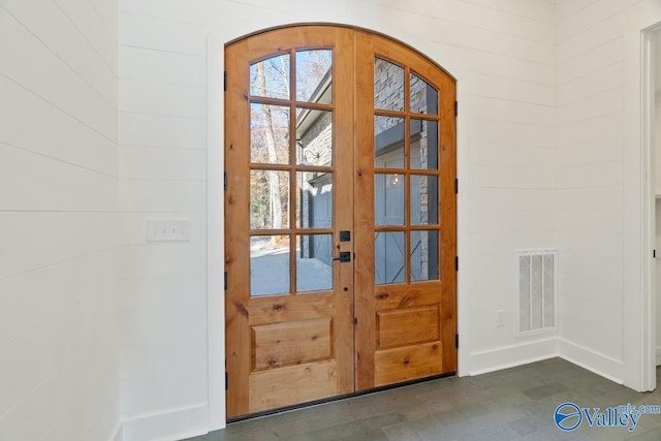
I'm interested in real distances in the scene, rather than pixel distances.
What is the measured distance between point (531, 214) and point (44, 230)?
3.17 meters

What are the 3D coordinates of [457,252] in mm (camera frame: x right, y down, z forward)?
(1003, 254, 2414)

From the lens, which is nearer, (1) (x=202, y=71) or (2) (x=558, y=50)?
(1) (x=202, y=71)

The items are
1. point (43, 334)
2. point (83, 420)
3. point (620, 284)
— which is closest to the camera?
point (43, 334)

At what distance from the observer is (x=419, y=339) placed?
2.32 metres

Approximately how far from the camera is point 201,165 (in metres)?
1.84

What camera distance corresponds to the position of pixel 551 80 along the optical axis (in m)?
2.74

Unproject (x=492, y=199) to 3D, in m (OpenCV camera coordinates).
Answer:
(1.33, -0.17, 2.51)

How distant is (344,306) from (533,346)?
1.81m

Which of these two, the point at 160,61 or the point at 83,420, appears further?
the point at 160,61

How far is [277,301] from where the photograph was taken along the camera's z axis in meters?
1.98

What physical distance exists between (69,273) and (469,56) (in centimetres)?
290

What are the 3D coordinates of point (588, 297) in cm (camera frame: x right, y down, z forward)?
(215, 65, 254)

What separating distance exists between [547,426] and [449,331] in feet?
2.51

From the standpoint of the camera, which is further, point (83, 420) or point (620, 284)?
point (620, 284)

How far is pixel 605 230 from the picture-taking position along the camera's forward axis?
2408mm

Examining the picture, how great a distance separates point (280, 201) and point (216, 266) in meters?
0.57

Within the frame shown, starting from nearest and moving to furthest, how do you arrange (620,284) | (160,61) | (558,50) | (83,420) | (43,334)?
(43,334) → (83,420) → (160,61) → (620,284) → (558,50)

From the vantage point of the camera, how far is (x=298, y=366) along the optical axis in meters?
2.02

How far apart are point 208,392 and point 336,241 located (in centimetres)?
122

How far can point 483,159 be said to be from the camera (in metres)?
2.47

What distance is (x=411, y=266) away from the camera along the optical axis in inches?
90.6

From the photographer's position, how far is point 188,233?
1813 millimetres
